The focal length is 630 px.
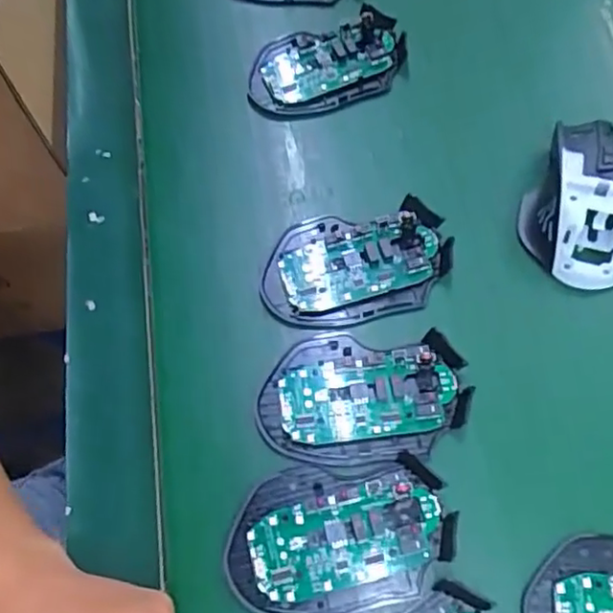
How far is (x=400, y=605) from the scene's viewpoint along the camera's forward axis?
1.024 ft

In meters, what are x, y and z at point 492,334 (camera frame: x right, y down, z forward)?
(0.126, 0.019, 0.427)

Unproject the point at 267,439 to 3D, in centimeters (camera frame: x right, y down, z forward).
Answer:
(-2.2, 7.4, 35.3)

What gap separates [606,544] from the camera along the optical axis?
1.070ft

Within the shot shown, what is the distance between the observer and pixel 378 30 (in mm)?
458

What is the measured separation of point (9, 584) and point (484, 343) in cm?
30.9

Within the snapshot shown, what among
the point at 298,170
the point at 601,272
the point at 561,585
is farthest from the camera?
the point at 298,170

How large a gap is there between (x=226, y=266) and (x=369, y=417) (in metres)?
0.131

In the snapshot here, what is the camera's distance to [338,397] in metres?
0.356

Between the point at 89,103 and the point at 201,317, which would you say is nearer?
the point at 201,317

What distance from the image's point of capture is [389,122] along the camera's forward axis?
0.442 metres

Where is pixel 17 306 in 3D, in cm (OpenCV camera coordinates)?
(-29.0, 0.0, 63.8)

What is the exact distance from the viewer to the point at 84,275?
0.402 metres

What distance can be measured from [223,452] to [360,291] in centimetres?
12.3

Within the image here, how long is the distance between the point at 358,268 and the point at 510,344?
12.4cm

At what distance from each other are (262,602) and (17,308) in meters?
0.446

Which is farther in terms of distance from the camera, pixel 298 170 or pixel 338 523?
pixel 298 170

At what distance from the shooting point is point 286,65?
1.481 feet

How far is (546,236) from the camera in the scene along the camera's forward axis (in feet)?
1.267

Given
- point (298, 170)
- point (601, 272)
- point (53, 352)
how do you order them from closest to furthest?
1. point (601, 272)
2. point (298, 170)
3. point (53, 352)

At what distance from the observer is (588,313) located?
408 millimetres

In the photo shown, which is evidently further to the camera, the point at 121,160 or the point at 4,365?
the point at 4,365

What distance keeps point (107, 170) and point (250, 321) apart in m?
0.152
